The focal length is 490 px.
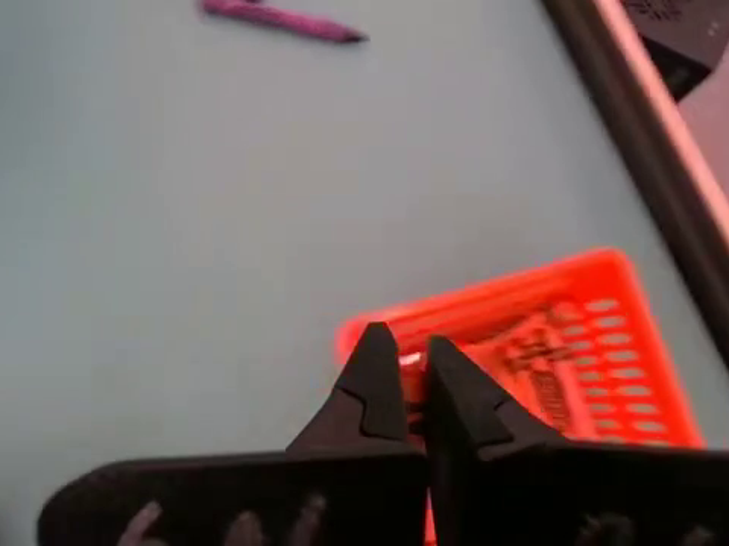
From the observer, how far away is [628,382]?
7.45 inches

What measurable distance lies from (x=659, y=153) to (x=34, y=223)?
0.309 meters

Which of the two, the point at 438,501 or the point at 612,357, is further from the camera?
the point at 612,357

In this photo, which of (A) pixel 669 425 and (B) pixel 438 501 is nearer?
(B) pixel 438 501

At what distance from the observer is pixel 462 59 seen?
0.265 meters

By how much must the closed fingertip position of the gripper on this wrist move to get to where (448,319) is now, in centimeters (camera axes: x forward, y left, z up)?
(6.9, -2.0, 0.2)

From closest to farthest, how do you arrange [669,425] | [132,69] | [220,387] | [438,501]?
[438,501] → [669,425] → [220,387] → [132,69]

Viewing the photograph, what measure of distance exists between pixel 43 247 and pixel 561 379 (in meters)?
0.249

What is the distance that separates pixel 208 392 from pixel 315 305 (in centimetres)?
6.2

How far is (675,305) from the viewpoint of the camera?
0.759 ft

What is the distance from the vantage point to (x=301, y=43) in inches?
10.44

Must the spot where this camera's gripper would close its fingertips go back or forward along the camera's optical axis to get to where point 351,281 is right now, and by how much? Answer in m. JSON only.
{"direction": "forward", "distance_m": 0.125}

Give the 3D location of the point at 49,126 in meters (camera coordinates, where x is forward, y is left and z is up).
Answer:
(0.250, 0.162, 0.075)

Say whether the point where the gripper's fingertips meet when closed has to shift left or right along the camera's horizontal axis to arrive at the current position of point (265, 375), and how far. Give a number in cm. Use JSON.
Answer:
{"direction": "left", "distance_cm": 5.6}

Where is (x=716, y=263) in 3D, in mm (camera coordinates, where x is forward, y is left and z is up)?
(223, -161, 5)

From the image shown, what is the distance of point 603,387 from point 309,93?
0.199m

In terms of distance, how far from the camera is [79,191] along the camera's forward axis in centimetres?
24.3

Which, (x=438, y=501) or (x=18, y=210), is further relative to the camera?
(x=18, y=210)

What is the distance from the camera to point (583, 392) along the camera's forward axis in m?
0.210

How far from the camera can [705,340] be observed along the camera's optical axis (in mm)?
227

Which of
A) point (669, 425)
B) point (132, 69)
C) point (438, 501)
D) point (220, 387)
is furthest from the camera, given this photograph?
point (132, 69)

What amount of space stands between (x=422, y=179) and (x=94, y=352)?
177 mm

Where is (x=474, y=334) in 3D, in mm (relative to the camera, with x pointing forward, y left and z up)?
(204, -46, -26)

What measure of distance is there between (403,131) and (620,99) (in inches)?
4.46

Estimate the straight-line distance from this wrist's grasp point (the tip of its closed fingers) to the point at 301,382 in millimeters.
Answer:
123

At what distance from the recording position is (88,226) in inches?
9.43

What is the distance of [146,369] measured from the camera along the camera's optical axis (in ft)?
0.733
